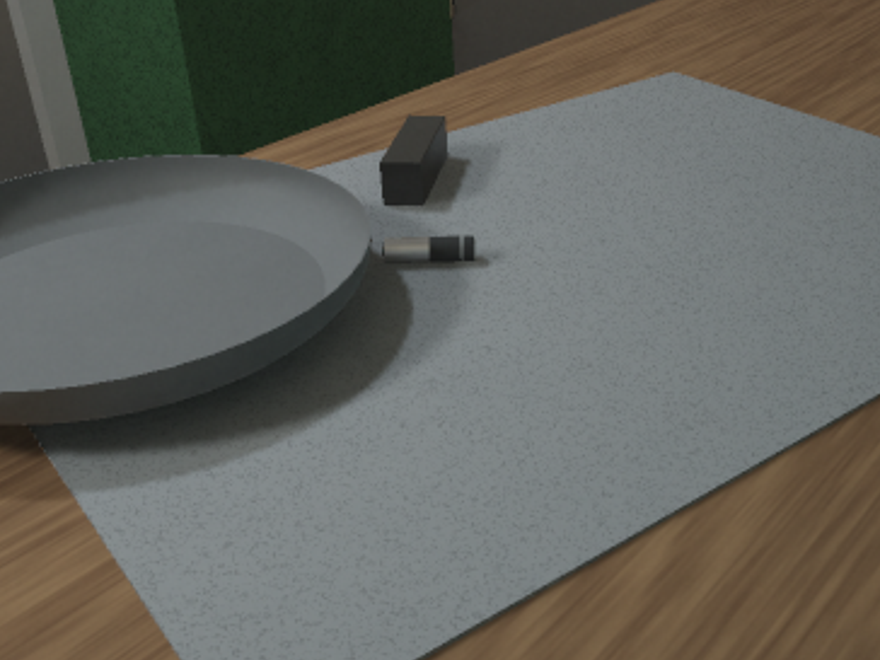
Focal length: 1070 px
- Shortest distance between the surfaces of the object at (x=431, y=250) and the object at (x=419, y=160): 69 mm
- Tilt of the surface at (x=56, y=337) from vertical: 90°
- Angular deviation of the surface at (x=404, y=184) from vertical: 0°
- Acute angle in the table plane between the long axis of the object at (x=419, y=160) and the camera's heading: 12°
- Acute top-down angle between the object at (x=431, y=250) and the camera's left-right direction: 3°
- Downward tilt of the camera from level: 30°
